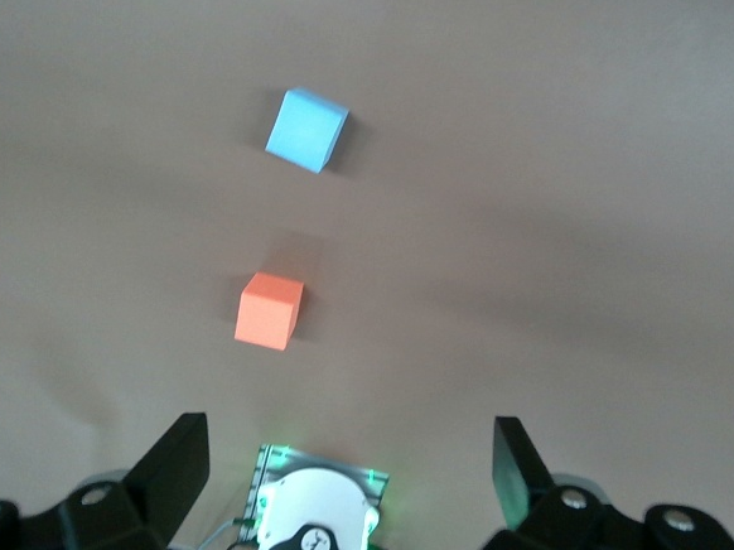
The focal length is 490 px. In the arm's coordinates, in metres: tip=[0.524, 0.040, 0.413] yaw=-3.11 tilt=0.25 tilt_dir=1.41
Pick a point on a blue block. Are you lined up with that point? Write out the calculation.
Blue block: at (310, 120)
Going straight down, the gripper lands at: (390, 172)
Error right in the image ≈ -0.076 m
Error up in the image ≈ 0.064 m
Image right, in the arm's axes = (cos(yaw), sin(yaw)) = (cos(-3.11), sin(-3.11)) = (-1.000, -0.032)
Image up, in the arm's axes = (-sin(yaw), cos(yaw)) = (0.032, -1.000)
Move = error right × image right + error up × image up = -0.076 × (-1.000, -0.032) + 0.064 × (0.032, -1.000) = (0.078, -0.062) m
Target = tip + move = (0.524, 0.040) + (0.078, -0.062) = (0.602, -0.022) m
Length of the move = √(0.078² + (-0.062)²) = 0.100 m
Lined up (within 0.02 m)? 0.100 ≥ 0.02, so no
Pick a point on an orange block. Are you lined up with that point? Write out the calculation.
Orange block: at (271, 298)
Going straight down, the gripper lands at: (390, 172)
Error right in the image ≈ -0.137 m
Error up in the image ≈ -0.135 m
Image right, in the arm's axes = (cos(yaw), sin(yaw)) = (cos(-3.11), sin(-3.11)) = (-1.000, -0.032)
Image up, in the arm's axes = (-sin(yaw), cos(yaw)) = (0.032, -1.000)
Move = error right × image right + error up × image up = -0.137 × (-1.000, -0.032) + (-0.135) × (0.032, -1.000) = (0.133, 0.139) m
Target = tip + move = (0.524, 0.040) + (0.133, 0.139) = (0.657, 0.179) m
Length of the move = √(0.133² + 0.139²) = 0.192 m
Lined up (within 0.02 m)? 0.192 ≥ 0.02, so no
